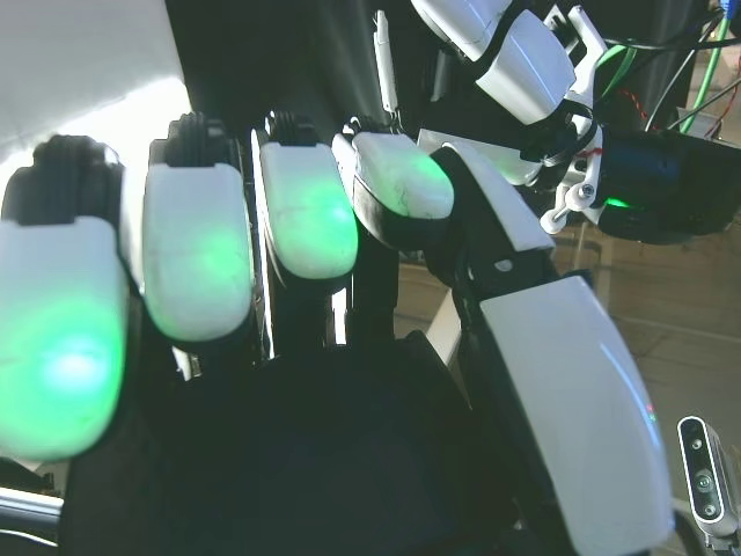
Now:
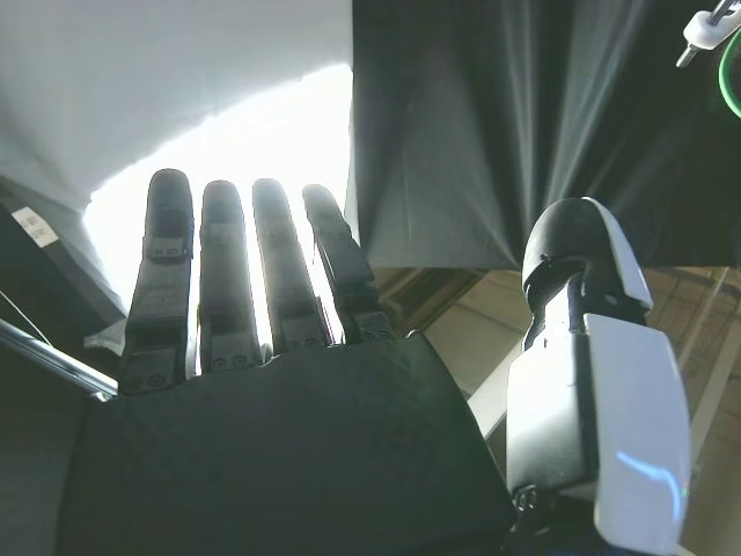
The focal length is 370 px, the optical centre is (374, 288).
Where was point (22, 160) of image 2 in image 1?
out of view
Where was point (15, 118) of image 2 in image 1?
out of view
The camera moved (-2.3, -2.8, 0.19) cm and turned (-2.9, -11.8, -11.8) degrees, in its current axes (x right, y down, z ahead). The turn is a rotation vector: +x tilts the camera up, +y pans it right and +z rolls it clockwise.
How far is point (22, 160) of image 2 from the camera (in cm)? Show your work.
Match in image 1: out of view, so can't triangulate
Estimated depth ≈ 44.2 cm
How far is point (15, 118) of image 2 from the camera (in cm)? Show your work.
Match in image 1: out of view, so can't triangulate
Estimated depth ≈ 42.4 cm
